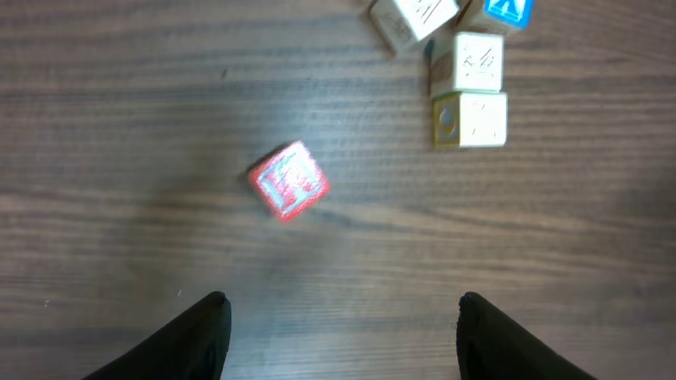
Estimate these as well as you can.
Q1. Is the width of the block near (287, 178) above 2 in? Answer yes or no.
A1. No.

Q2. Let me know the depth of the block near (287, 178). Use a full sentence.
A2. The range from the camera to the block near (287, 178) is 166 mm.

